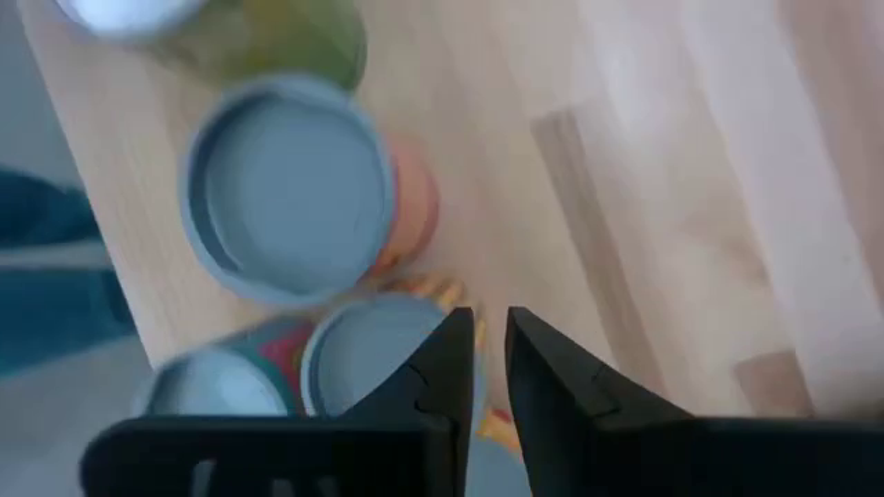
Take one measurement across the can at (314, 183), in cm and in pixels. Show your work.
Real span ≈ 6.6 cm
Edges: (231, 288), (367, 118)
Span in the image = √((367 - 231)² + (288 - 118)²) = 218 px
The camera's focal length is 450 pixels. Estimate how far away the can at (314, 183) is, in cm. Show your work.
Depth = focal length · real span / span in the image = 450 · 6.6 / 218 = 13.6 cm
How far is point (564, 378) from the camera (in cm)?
6.8
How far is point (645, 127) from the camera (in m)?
0.231
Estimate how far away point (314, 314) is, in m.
0.216
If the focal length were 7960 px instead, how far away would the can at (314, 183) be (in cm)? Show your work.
Depth = focal length · real span / span in the image = 7960 · 6.6 / 218 = 241.0 cm
